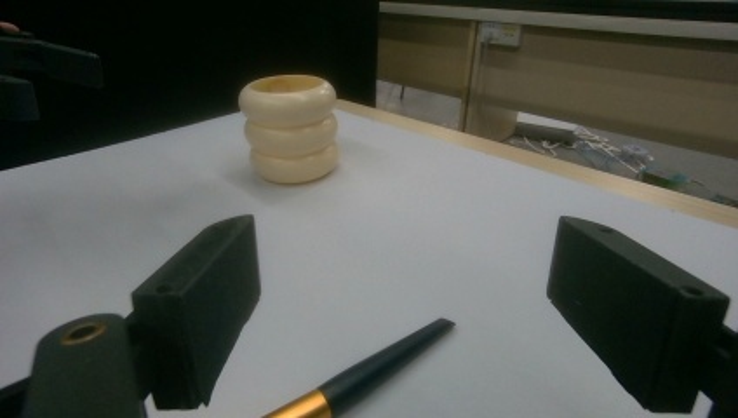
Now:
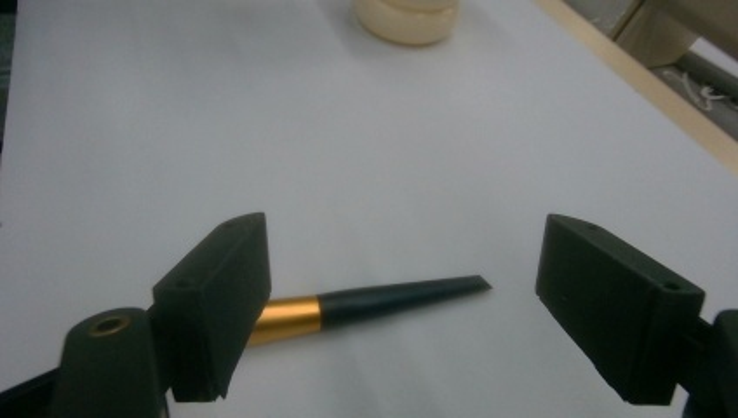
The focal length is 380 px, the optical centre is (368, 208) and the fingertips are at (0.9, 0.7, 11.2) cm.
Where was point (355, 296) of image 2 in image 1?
[350, 375]
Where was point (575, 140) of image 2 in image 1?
[469, 198]
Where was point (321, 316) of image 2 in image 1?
[328, 403]
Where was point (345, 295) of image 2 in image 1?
[341, 377]
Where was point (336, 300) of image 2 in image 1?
[335, 384]
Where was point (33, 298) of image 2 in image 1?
out of view
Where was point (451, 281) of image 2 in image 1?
[422, 331]
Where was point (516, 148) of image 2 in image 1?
[429, 220]
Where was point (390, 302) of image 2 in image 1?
[380, 367]
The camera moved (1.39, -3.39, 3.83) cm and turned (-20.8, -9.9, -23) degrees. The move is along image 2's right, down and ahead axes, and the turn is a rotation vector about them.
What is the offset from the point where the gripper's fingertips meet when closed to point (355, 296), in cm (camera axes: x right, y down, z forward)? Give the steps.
Match in image 1: (350, 375)
Lens distortion: small
Corrected for the turn = (350, 375) rotated by (20.8, 9.9, 23) degrees = (381, 224)
Shift in y = 224 - 296 = -72 px
Pixels from centre = 224 - 208 = 16 px
Depth = (focal length * move down - pixels from centre * move ahead) / shift = (380 * (-3.39) - 16 * 3.83) / (-72) = (-1288.2 - 61.28) / (-72) = -1349.48 / (-72) = 18.7 cm
Right of the camera = (x - centre x) * depth / focal length = (355 - 368) * 18.7 / 380 = -0.6 cm
Down from the camera = (y - centre y) * depth / focal length = (296 - 208) * 18.7 / 380 = 4.3 cm
Offset = (right, down, depth) - fingertips = (-0.6, 4.3, 18.7) - (0.9, 0.7, 11.2) = (-1.5, 3.6, 7.5) cm
Between the fingers? no
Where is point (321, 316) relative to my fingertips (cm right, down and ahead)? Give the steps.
Match in image 1: (328, 403)
Lens distortion: small
Corrected for the turn = (328, 403) rotated by (20.8, 9.9, 23) degrees = (354, 237)
Shift in y = 237 - 316 = -79 px
Pixels from centre = 237 - 208 = 29 px
Depth = (focal length * move down - pixels from centre * move ahead) / shift = (380 * (-3.39) - 29 * 3.83) / (-79) = (-1288.2 - 111.07) / (-79) = -1399.27 / (-79) = 17.7 cm
Right of the camera = (x - centre x) * depth / focal length = (321 - 368) * 17.7 / 380 = -2.2 cm
Down from the camera = (y - centre y) * depth / focal length = (316 - 208) * 17.7 / 380 = 5.0 cm
Offset = (right, down, depth) - fingertips = (-2.2, 5.0, 17.7) - (0.9, 0.7, 11.2) = (-3.1, 4.3, 6.5) cm
Between the fingers? no
